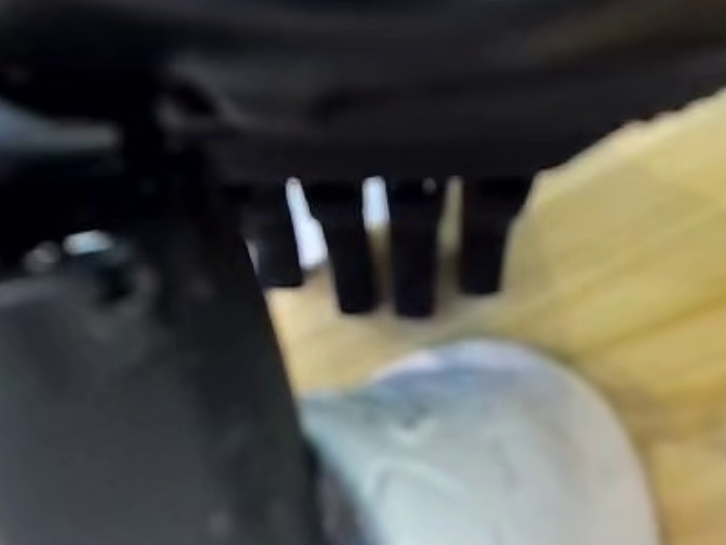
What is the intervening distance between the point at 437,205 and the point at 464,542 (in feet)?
0.25

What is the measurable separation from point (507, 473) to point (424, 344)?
0.248ft

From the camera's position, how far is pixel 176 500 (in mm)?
63

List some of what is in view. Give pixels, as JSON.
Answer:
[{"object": "rounded pale slipper", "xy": [482, 535]}]

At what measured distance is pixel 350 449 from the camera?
102 millimetres

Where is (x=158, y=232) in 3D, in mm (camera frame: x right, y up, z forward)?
(-21, 4, 58)

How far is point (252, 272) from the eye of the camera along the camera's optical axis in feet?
0.23

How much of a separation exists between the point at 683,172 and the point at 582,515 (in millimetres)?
89

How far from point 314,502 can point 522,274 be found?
0.11 metres

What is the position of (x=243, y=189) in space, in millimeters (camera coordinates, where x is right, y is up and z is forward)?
(-15, 11, 72)

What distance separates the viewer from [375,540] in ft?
0.30

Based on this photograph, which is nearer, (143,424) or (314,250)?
(143,424)

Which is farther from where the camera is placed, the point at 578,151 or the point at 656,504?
the point at 656,504

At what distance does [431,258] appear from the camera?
0.15 meters

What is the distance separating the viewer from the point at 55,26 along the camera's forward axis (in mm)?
47

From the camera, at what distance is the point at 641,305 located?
148 mm

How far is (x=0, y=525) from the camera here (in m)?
0.06

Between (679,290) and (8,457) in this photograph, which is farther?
(679,290)
